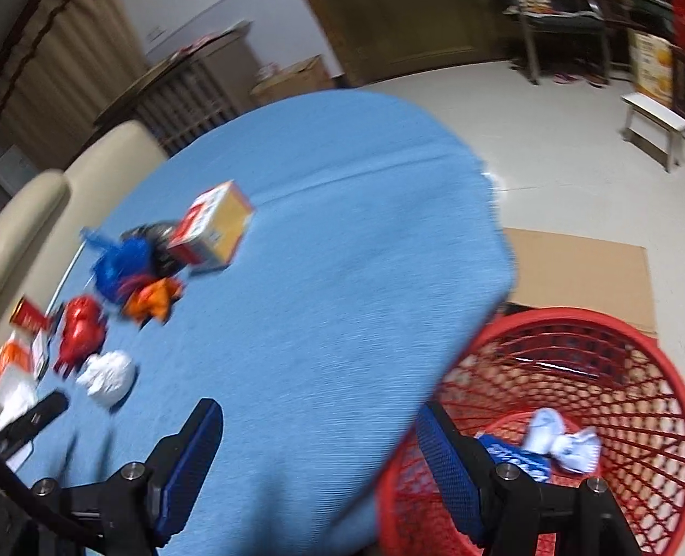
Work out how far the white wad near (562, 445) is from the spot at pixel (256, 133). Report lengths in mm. It's about 624 millimetres.
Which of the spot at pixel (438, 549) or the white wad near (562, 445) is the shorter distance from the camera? It's the spot at pixel (438, 549).
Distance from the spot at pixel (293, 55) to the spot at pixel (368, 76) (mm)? Roughly 595 millimetres in a straight line.
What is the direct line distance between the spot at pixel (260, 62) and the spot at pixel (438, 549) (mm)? roughly 2831 millimetres
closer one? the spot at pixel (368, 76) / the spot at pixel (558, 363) The spot at pixel (558, 363) sits closer.
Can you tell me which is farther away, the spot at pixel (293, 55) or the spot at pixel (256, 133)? The spot at pixel (293, 55) lies farther out.
